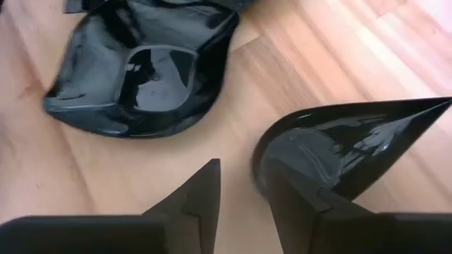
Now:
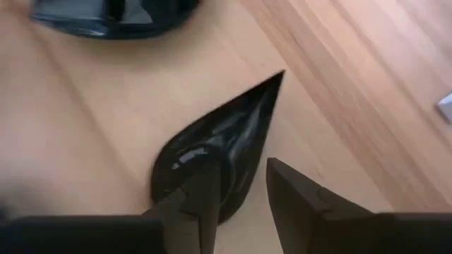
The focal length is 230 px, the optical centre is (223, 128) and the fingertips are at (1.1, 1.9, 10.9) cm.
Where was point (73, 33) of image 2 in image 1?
[94, 131]
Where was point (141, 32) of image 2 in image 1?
[155, 131]
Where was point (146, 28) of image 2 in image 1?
[160, 127]
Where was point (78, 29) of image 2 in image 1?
[98, 129]
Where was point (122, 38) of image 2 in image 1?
[139, 137]
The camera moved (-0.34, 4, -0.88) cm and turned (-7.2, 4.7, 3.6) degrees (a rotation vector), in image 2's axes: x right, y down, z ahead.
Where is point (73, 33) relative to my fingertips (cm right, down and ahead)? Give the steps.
Same point in image 1: (94, 131)
Lens distortion: small
Corrected for the turn = (94, 131) rotated by (7.2, -4.7, -3.6) degrees = (67, 111)
Disparity in y = 111 - 33 = 78 px
Pixels from centre = 111 - 128 = -17 px
Depth = (focal length · move down - pixels from centre · move ahead) / disparity = (230 · 4 - (-17) · (-0.88)) / 78 = (920 - 14.96) / 78 = 905.04 / 78 = 11.6 cm
Right of the camera ≈ -7.7 cm
Down from the camera ≈ -4.9 cm
Offset = (right, down, depth) - fingertips = (-7.7, -4.9, 11.6) - (1.1, 1.9, 10.9) = (-8.8, -6.8, 0.7) cm
Between the fingers? no
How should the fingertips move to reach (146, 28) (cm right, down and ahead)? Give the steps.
Same point in image 1: (160, 127)
Lens distortion: small
Corrected for the turn = (160, 127) rotated by (7.2, -4.7, -3.6) degrees = (138, 102)
Disparity in y = 102 - 28 = 74 px
Pixels from centre = 102 - 128 = -26 px
Depth = (focal length · move down - pixels from centre · move ahead) / disparity = (230 · 4 - (-26) · (-0.88)) / 74 = (920 - 22.88) / 74 = 897.12 / 74 = 12.1 cm
Right of the camera = (x - centre x) · depth / focal length = (146 - 223) · 12.1 / 230 = -4.1 cm
Down from the camera = (y - centre y) · depth / focal length = (28 - 128) · 12.1 / 230 = -5.3 cm
Offset = (right, down, depth) - fingertips = (-4.1, -5.3, 12.1) - (1.1, 1.9, 10.9) = (-5.2, -7.2, 1.2) cm
Between the fingers? no
